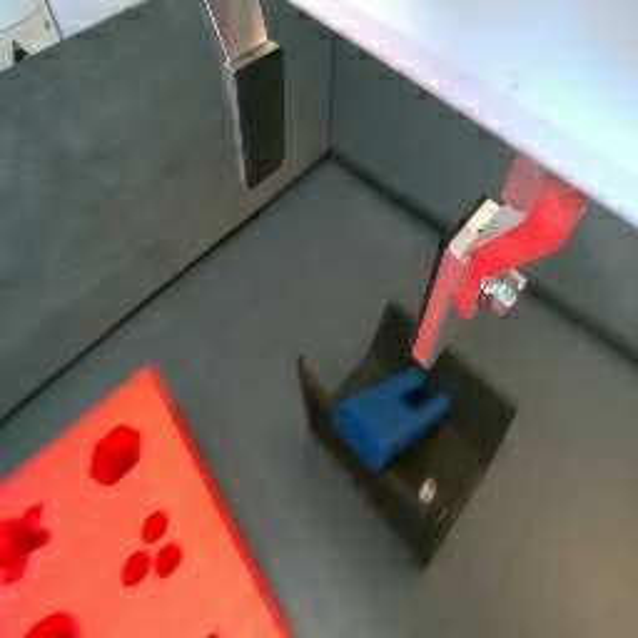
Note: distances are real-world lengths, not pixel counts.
Input: What's the as-the-crow-flies distance from the spot at pixel (x=41, y=160) to the spot at pixel (x=280, y=399)? Roughly is fine. Reply in plain English.
Output: About 29 centimeters apart.
Input: The spot at pixel (x=41, y=160) — depth? Roughly is fine. Reply in plain English.
Output: 38 centimeters or so.
Input: Work out how far the spot at pixel (x=245, y=365) is from the camera's viewpoint. Roughly is fine. Reply in plain English.
Output: I'd estimate 37 centimeters.
Input: Depth to the spot at pixel (x=280, y=399), please. Roughly is fine. Reply in plain English.
Output: It's about 35 centimeters away.
Input: Estimate, in the real 3D scene, the distance from the spot at pixel (x=489, y=233) to the spot at pixel (x=387, y=544). Roughly is fine. Reply in plain English.
Output: ~23 centimeters
